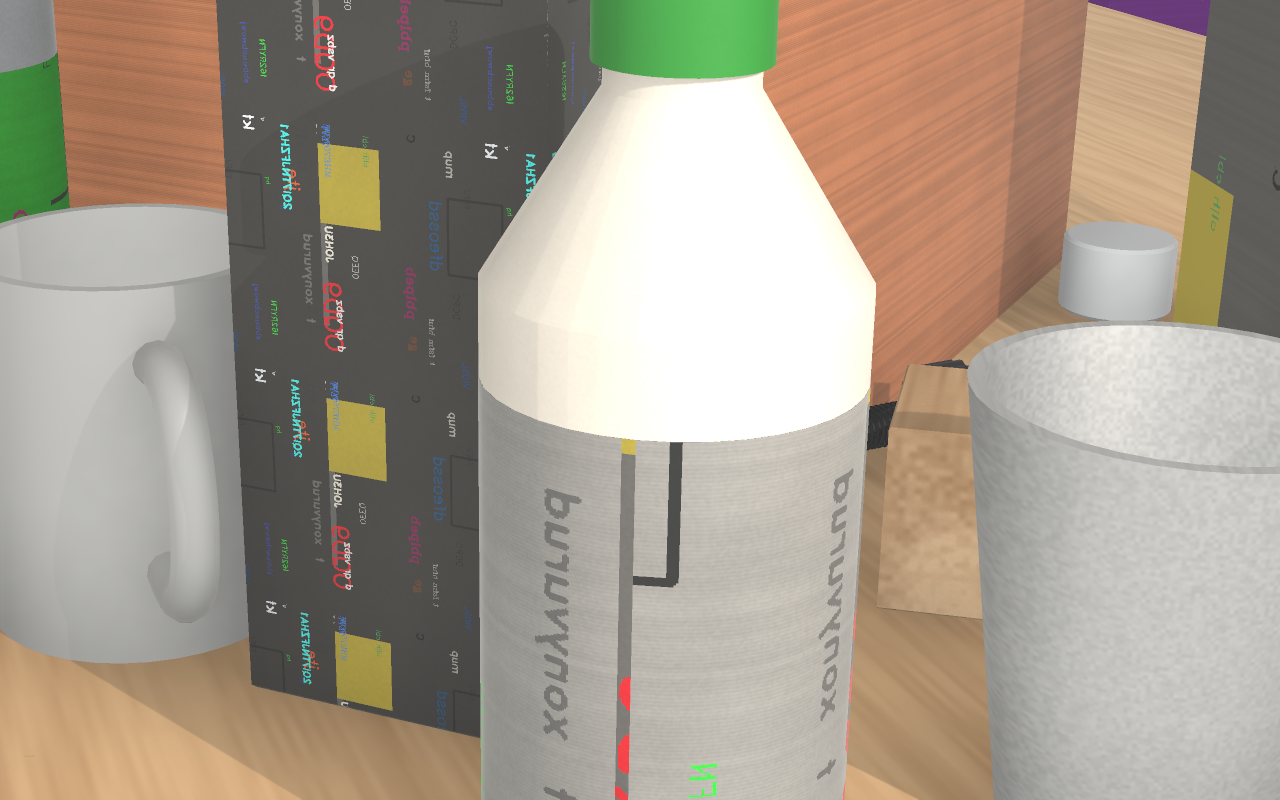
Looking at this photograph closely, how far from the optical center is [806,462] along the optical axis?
1.068 ft

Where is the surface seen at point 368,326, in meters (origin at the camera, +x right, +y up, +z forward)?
(-0.053, 0.014, 0.400)

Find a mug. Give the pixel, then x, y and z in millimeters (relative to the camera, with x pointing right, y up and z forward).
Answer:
(107, 437), at (-112, -8, 432)

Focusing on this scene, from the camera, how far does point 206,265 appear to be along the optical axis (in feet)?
1.59

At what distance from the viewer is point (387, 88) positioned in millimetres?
382

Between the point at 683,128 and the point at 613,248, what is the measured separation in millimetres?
22

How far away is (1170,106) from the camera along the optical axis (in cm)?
101.7

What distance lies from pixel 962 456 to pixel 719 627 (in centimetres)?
15.2

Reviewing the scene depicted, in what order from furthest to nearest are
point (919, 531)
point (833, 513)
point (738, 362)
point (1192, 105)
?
point (1192, 105)
point (919, 531)
point (833, 513)
point (738, 362)

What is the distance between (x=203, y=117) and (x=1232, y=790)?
12.47 inches

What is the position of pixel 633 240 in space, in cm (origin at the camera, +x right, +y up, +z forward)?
(-0.1, 2.5, 31.5)

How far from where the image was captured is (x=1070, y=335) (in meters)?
0.40

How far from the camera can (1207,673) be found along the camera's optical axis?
0.35m

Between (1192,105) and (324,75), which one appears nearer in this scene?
(324,75)

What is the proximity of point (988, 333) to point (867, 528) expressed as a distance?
0.17m

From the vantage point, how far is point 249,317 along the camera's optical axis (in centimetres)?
41.0

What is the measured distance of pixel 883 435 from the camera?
551 mm
